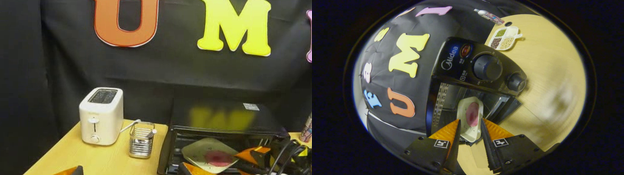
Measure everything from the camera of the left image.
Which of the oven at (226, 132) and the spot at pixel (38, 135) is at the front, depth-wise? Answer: the oven at (226, 132)
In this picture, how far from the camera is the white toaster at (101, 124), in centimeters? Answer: 56.0 centimeters
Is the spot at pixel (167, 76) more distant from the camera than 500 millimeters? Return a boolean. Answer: true
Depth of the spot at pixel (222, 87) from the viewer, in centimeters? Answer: 77.9 centimeters
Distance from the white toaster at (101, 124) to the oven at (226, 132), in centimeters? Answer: 35.8 centimeters
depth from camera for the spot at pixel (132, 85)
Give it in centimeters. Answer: 80.0 centimeters
